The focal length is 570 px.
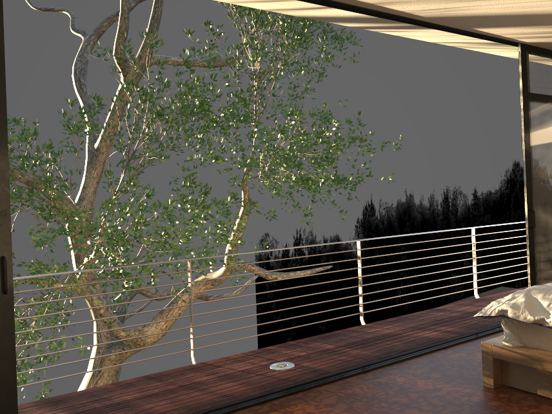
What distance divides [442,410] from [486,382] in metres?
0.48

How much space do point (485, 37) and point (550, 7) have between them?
51.0 inches

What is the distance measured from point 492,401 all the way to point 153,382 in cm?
217

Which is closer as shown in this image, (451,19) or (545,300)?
(545,300)

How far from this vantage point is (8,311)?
2.72 m

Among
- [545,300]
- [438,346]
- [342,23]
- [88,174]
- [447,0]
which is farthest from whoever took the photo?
[88,174]

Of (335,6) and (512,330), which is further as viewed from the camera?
(335,6)

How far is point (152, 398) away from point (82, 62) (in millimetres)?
11566

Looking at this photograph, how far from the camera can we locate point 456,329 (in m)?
4.76

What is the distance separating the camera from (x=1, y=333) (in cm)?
270

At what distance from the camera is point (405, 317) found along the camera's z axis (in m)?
5.33

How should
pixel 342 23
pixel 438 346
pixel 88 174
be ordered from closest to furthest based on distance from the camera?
pixel 438 346
pixel 342 23
pixel 88 174

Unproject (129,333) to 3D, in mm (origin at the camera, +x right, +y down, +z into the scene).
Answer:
(-2630, 2282, 10763)

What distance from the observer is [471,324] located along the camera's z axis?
193 inches

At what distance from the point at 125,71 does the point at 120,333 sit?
16.3 ft

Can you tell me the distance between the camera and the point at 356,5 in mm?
3786

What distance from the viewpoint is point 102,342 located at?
1177cm

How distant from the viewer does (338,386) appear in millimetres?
3607

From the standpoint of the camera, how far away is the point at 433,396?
3.31 meters

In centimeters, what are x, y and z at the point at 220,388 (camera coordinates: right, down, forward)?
(-35, 115, 371)

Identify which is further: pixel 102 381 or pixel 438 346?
pixel 102 381

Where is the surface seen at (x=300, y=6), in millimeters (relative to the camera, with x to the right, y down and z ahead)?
(178, -1427, 4004)

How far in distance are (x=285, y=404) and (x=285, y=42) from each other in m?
5.57
